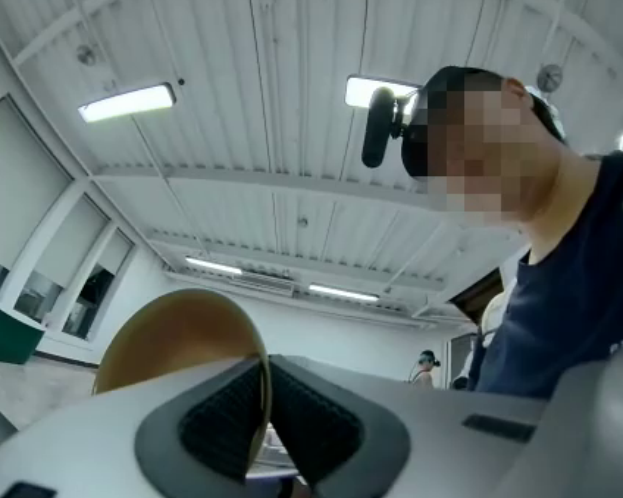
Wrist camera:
the spot at column 138, row 228 or the spot at column 337, row 83 in front = the spot at column 337, row 83
the spot at column 440, row 296 or the spot at column 56, row 159 in front = the spot at column 56, row 159
the spot at column 165, row 113 or the spot at column 156, row 75 in front = the spot at column 156, row 75
the spot at column 362, row 337 z-depth = 4.79 m
estimated 3D distance, the spot at column 165, row 113 to the spot at column 56, row 159 = 2.02 m
